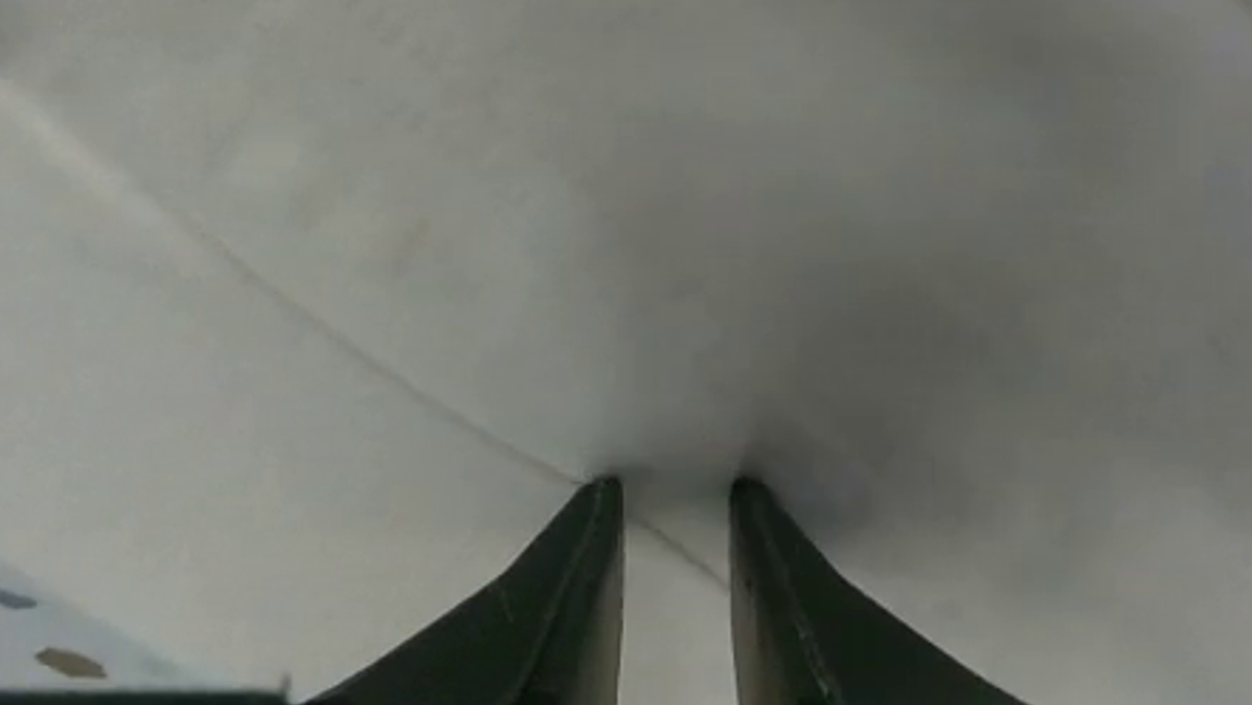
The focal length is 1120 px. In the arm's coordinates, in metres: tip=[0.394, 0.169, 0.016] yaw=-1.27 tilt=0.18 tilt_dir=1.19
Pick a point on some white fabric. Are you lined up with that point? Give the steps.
White fabric: pixel (550, 77)
Where the gripper would land: (672, 498)
Error right in the image ≈ -0.013 m
Error up in the image ≈ 0.060 m
Image right, in the arm's axes = (cos(yaw), sin(yaw)) = (cos(-1.27), sin(-1.27)) = (0.296, -0.955)
Image up, in the arm's axes = (-sin(yaw), cos(yaw)) = (0.955, 0.296)
Move = error right * image right + error up * image up = -0.013 * (0.296, -0.955) + 0.060 * (0.955, 0.296) = (0.053, 0.030) m
Target = tip + move = (0.394, 0.169) + (0.053, 0.030) = (0.447, 0.199) m
Length of the move = sqrt(0.053^2 + 0.030^2) = 0.061 m
Lined up (within 0.02 m)? 0.061 >= 0.02, so no
